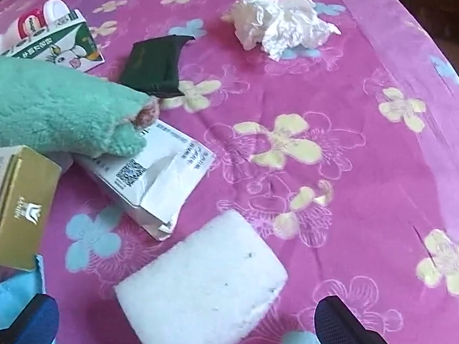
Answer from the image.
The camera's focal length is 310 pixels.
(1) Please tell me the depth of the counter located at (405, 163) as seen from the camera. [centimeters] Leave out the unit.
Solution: 14.0
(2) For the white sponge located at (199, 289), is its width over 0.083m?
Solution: No
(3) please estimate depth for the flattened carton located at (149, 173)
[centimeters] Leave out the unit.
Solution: 14.5
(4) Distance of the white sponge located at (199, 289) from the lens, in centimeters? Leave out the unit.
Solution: 10.2
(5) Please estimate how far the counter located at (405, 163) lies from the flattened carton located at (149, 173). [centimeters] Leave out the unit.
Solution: 14.1
